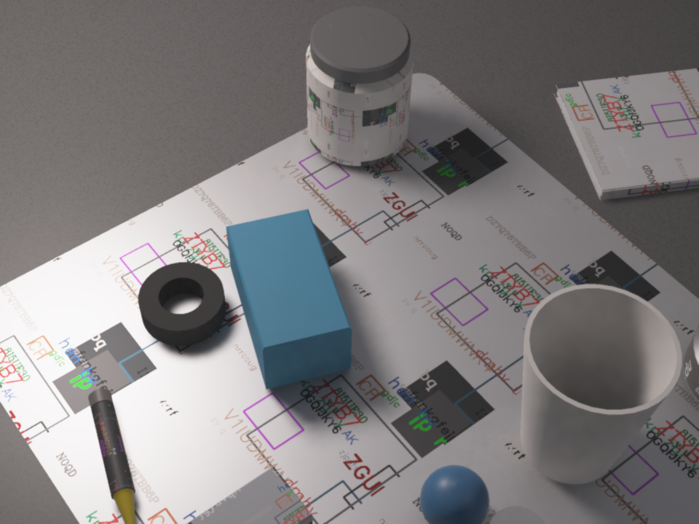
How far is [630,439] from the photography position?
642mm

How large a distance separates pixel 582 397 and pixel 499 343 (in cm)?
7.1

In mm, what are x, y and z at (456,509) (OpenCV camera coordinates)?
(64, 148, 634)

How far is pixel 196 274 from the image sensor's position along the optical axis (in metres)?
0.765

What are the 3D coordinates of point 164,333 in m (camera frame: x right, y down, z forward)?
(-0.129, 0.050, 0.740)

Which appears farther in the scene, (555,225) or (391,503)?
(555,225)

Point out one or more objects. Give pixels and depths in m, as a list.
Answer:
- ball (454, 496): 0.636 m
- jar (359, 85): 0.790 m

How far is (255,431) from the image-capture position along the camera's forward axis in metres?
0.708

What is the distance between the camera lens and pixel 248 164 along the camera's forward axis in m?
0.859

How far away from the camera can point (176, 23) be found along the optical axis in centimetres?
96.9

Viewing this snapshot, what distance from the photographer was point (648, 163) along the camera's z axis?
853mm

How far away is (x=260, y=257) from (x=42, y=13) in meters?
0.395

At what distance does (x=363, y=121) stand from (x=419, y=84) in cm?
12.8

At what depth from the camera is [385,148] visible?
845 millimetres

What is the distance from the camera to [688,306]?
777 mm

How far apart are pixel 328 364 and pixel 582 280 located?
0.206 metres

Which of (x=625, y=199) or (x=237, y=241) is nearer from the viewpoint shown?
(x=237, y=241)

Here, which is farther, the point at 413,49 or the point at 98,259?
the point at 413,49
